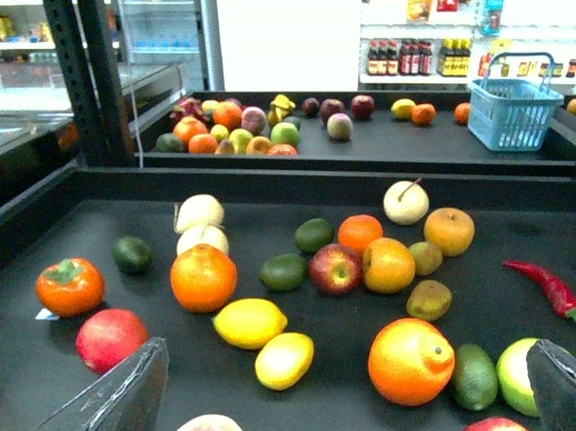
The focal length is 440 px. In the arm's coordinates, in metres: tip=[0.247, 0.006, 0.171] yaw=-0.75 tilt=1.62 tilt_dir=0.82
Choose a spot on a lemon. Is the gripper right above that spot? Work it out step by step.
Lemon: at (286, 360)
Where the gripper would land: below the image
Offset right in the image: about -0.043 m
Offset up in the image: about 0.341 m
Image right, in the arm's axes = (cos(yaw), sin(yaw)) = (cos(-0.75), sin(-0.75)) = (0.732, -0.682)
Image up, in the arm's axes = (-sin(yaw), cos(yaw)) = (0.682, 0.732)
Move = offset right * image right + offset up * image up = -0.043 * (0.732, -0.682) + 0.341 * (0.682, 0.732) = (0.201, 0.279) m
Target = tip + move = (0.247, 0.006) + (0.201, 0.279) = (0.448, 0.285) m
Distance to move = sqrt(0.201^2 + 0.279^2) = 0.344 m
Lined up (within 0.02 m)? 0.344 >= 0.02, so no
